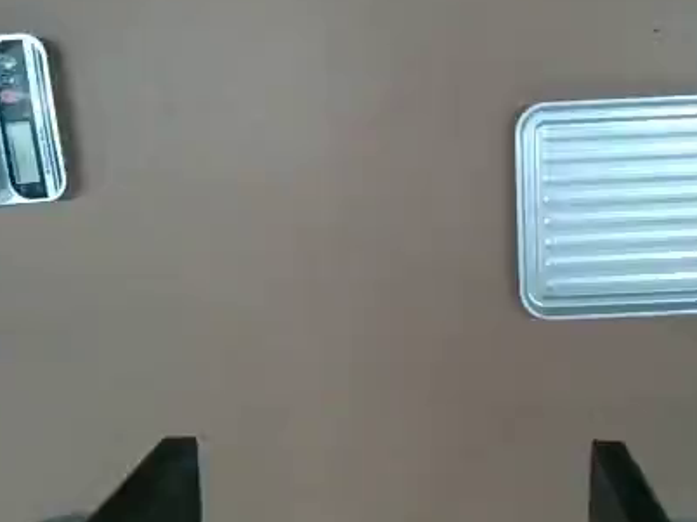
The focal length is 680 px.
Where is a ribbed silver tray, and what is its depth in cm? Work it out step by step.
Position in the image: (661, 202)
Endpoints: (657, 97), (666, 312)
Apparent size = sqrt((666 - 657)^2 + (312 - 97)^2) = 215 px
Real size: about 19.7 cm
Distance = focal length * real size / apparent size = 680 * 19.7 / 215 = 62.3 cm
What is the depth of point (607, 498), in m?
0.12
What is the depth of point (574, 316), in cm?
62.2
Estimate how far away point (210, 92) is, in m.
0.61
